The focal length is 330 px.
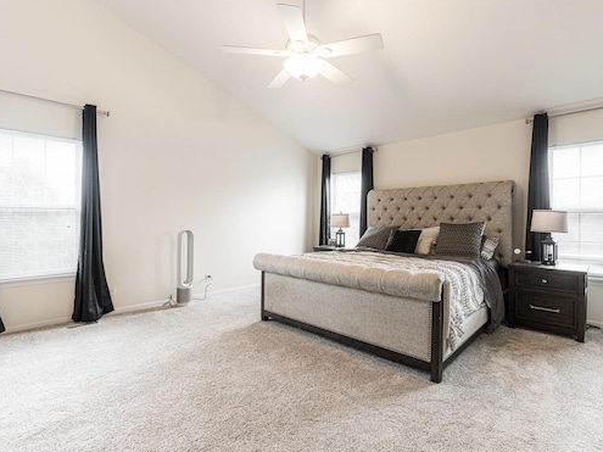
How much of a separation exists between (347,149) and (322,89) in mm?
1591

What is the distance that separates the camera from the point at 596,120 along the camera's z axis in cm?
338

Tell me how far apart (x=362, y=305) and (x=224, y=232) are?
2951mm

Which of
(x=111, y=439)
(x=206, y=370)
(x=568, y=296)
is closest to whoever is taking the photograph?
(x=111, y=439)

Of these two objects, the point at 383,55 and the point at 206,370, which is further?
the point at 383,55

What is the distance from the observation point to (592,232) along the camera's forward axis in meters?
3.45

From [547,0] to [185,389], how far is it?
3.92m

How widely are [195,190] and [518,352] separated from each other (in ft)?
13.8

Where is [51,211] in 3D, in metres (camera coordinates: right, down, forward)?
(-2.69, -0.16, 3.76)

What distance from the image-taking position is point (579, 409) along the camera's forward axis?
1929 millimetres

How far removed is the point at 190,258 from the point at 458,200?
11.9 ft

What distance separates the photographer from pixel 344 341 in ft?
9.56

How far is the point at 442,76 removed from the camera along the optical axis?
351 cm

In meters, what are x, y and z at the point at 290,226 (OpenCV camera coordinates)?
(-0.18, 0.00, 6.00)

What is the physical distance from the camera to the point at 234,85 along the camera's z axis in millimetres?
4765

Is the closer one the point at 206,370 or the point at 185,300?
the point at 206,370

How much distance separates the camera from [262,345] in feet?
9.97

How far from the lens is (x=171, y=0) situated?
3571 millimetres

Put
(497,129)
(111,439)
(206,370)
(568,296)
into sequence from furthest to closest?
(497,129) → (568,296) → (206,370) → (111,439)

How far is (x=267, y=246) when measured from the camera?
18.6 feet

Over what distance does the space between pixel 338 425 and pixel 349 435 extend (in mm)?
97

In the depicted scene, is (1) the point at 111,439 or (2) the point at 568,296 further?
(2) the point at 568,296

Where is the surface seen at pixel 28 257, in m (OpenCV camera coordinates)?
(-2.82, 0.33, 3.63)
